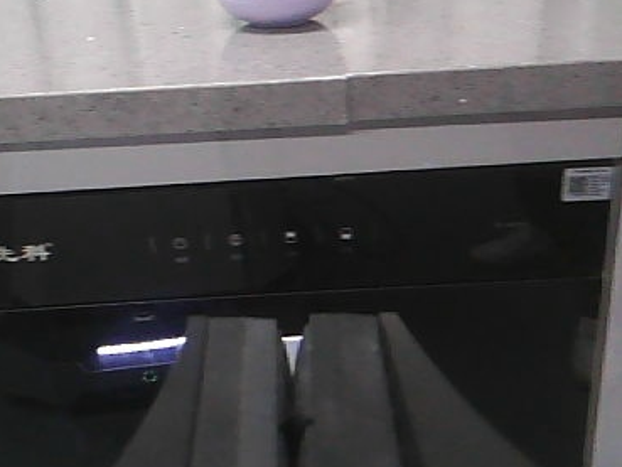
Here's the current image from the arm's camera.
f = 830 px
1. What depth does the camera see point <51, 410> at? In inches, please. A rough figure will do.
Approx. 31 in
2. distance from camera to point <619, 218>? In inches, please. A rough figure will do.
Approx. 28 in
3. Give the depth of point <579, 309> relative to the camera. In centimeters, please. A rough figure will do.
Approx. 75 cm
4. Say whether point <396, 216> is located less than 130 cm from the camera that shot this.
Yes
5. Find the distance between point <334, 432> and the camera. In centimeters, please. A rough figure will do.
Approx. 9 cm
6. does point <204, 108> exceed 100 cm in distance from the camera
No
